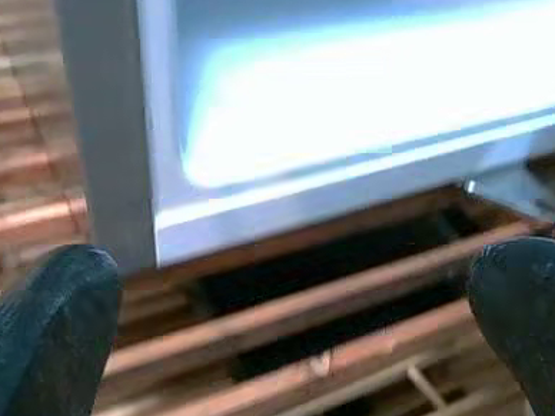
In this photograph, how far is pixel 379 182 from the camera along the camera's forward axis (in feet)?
0.901

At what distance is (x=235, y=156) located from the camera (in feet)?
0.797

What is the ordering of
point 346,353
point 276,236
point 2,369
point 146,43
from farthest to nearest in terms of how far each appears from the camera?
1. point 276,236
2. point 346,353
3. point 146,43
4. point 2,369

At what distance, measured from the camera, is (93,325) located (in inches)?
3.33

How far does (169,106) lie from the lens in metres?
0.192

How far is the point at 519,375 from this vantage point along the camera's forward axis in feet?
0.295

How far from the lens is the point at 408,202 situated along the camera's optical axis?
0.309m

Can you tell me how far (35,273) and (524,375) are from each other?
0.242 ft

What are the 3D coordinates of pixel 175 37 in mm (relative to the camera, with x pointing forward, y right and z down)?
(180, -33, -53)

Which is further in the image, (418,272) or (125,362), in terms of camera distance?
(418,272)

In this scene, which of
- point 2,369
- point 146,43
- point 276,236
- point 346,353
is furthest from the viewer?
point 276,236

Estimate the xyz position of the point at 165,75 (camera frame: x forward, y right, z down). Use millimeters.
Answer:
(183, -36, -42)

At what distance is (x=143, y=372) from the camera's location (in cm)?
19.9

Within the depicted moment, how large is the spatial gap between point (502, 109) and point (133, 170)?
196mm

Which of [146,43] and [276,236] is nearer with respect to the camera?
[146,43]

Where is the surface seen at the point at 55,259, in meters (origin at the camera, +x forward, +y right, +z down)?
(0.083, -0.033, 0.008)

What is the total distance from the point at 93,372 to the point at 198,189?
14.1cm

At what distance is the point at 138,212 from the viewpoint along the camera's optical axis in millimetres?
212

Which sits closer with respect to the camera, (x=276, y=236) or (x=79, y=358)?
(x=79, y=358)

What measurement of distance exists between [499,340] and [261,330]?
0.129 m

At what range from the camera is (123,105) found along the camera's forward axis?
18.2 centimetres

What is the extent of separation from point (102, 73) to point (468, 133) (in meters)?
0.190

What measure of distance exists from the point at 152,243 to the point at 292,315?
0.061 meters
